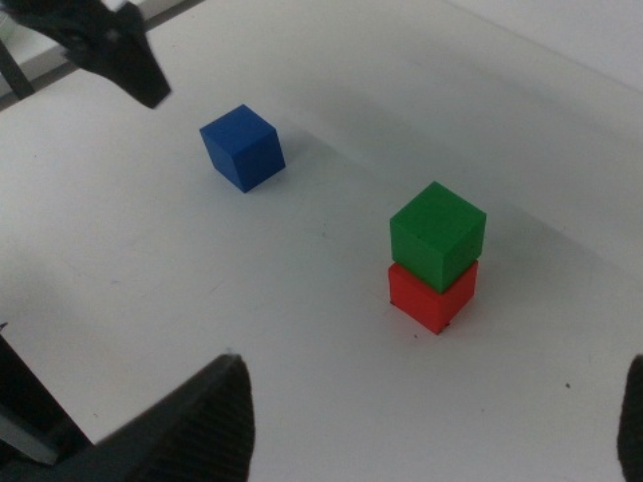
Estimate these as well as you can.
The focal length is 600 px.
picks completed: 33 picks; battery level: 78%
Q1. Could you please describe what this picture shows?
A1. A green cube is stacked on a red cube on a white surface, with a blue cube set apart from them and dark gripper parts visible around the edges.

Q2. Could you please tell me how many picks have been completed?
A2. 33 picks

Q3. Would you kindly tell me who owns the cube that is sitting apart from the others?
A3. I'm afraid I can't tell from the photo who owns it.

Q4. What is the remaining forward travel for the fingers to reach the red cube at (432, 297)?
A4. ~30.0 cm.

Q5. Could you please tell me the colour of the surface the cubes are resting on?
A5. White

